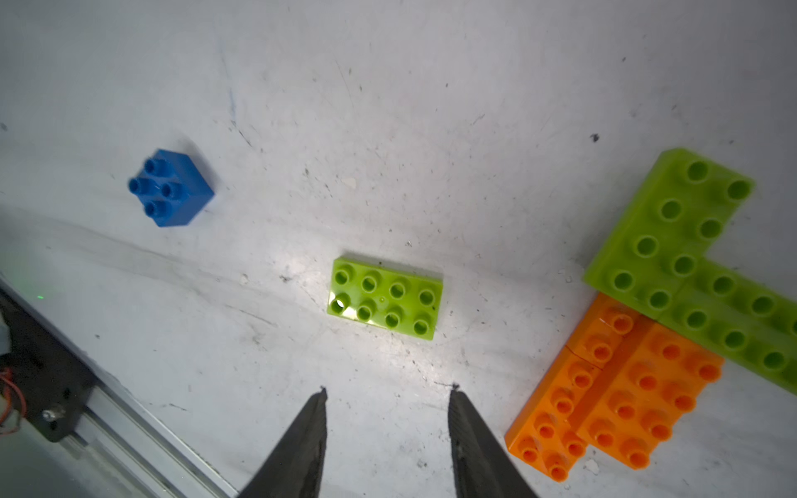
- Which way would a fan aimed from the lime-green lego brick @ (377, 296) at the blue brick @ (170, 187) push the air, left or right as seen by the camera?
- left
- If the blue brick @ (170, 187) slid into the lime-green lego brick @ (377, 296), which way would the lime-green lego brick @ (377, 296) get knocked from the camera's view, left or right?
- right
